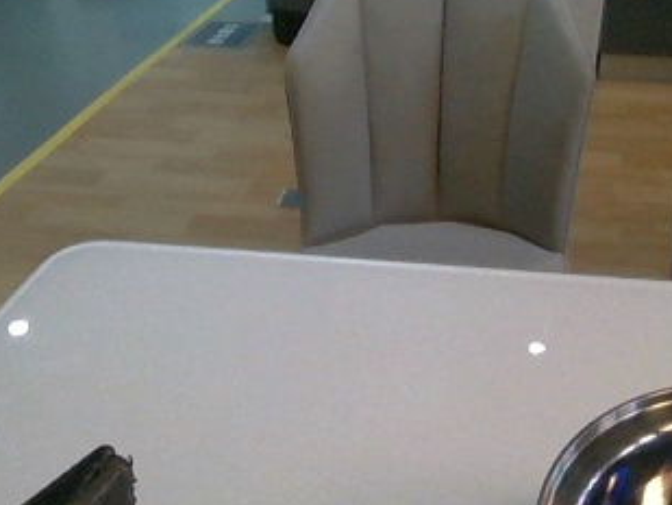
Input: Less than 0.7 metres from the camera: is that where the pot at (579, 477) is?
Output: Yep.
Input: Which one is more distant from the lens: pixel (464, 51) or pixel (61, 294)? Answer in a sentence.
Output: Pixel (464, 51) sits farther back.
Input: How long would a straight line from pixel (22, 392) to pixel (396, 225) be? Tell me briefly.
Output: About 0.905 metres apart.
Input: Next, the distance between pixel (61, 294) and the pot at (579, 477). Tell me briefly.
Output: Around 0.566 metres, point to point.
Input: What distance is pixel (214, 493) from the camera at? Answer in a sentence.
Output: It's 0.580 metres away.
